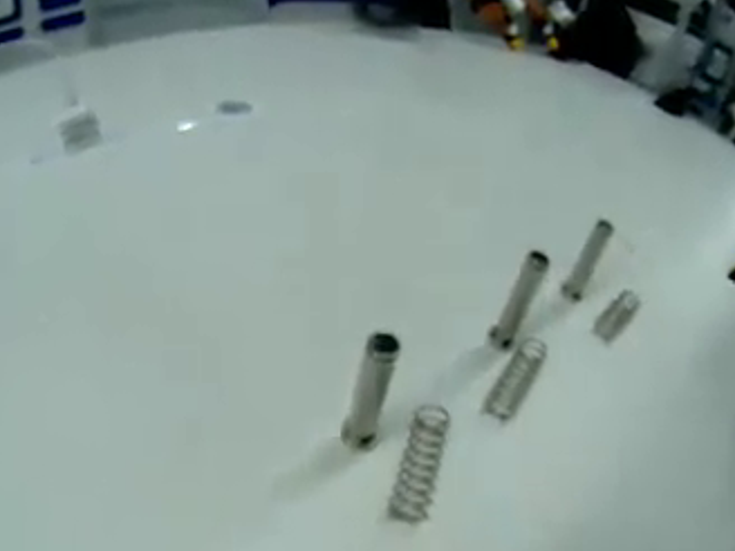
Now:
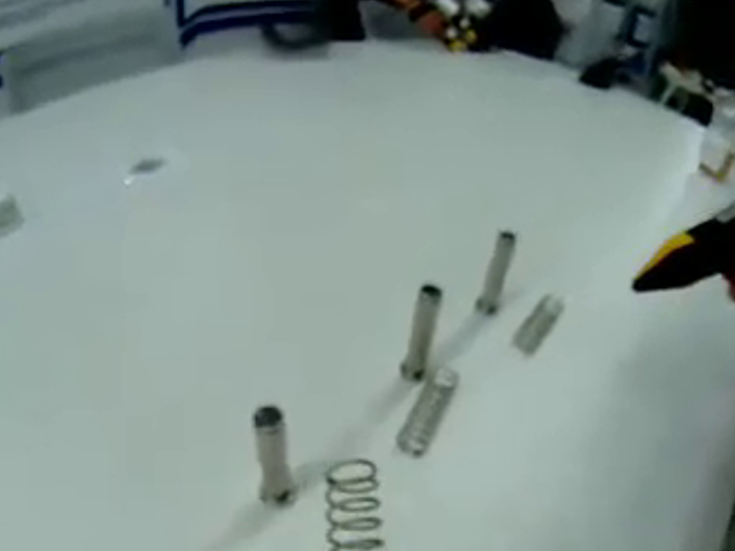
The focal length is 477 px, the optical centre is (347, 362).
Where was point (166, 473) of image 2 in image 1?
[240, 399]
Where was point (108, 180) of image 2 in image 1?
[191, 116]
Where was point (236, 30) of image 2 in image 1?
[322, 2]
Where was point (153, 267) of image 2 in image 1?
[239, 200]
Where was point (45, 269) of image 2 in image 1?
[122, 188]
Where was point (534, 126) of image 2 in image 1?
[614, 136]
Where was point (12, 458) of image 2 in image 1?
[66, 364]
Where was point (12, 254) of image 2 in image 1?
[85, 173]
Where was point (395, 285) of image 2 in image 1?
[484, 255]
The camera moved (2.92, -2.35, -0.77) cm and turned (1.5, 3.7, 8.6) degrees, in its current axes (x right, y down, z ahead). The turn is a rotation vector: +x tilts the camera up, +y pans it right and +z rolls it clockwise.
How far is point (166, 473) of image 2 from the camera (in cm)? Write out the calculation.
In image 1: (240, 399)
Lens distortion: too large to triangulate
Depth by eye ≈ 21.5 cm
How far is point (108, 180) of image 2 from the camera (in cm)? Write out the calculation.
In image 1: (191, 116)
Lens distortion: too large to triangulate
Depth by eye ≈ 43.8 cm
